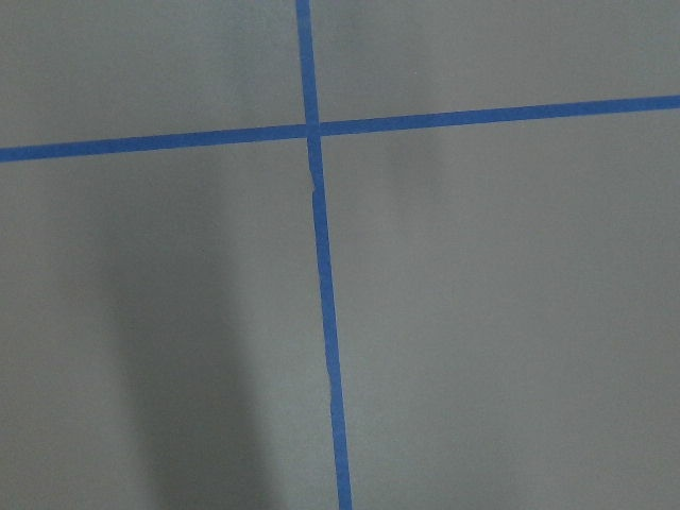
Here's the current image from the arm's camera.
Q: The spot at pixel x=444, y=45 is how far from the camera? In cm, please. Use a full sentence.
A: In camera coordinates, the spot at pixel x=444, y=45 has a depth of 36.4 cm.
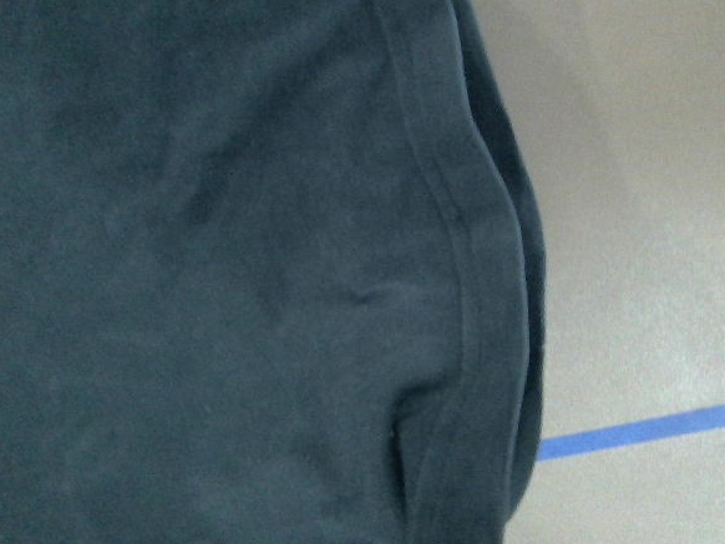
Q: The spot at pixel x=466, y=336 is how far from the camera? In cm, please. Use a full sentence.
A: In camera coordinates, the spot at pixel x=466, y=336 has a depth of 18.0 cm.
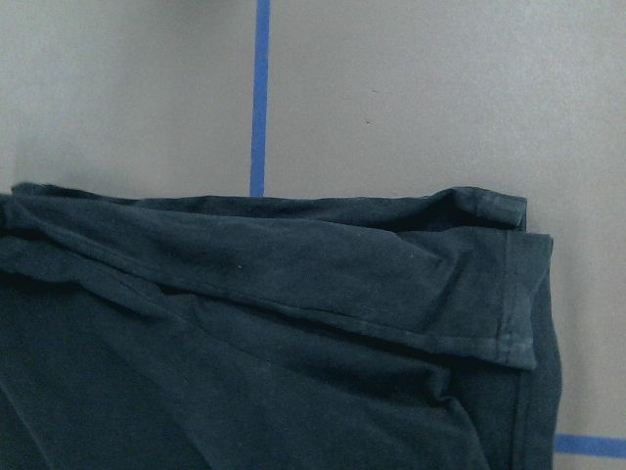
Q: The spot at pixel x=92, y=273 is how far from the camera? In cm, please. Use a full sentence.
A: In camera coordinates, the spot at pixel x=92, y=273 has a depth of 29.1 cm.
